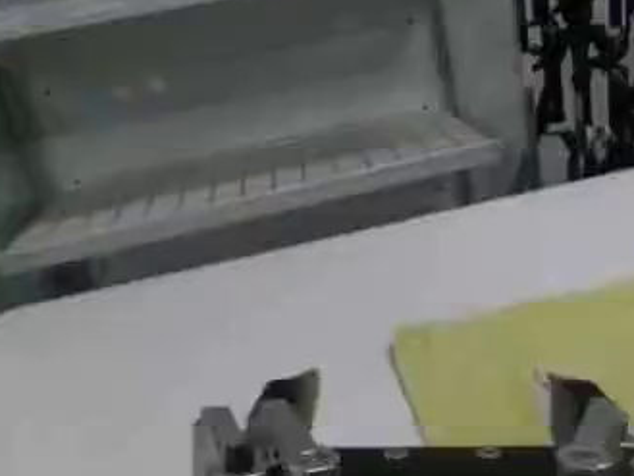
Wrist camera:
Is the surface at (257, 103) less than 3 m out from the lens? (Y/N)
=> Y
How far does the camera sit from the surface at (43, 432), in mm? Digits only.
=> 468
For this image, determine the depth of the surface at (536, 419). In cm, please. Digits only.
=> 35.5
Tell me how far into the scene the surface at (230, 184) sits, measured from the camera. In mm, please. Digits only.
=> 1235
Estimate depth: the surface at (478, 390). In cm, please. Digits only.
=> 39.1
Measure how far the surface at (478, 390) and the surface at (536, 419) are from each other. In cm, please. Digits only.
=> 4.5
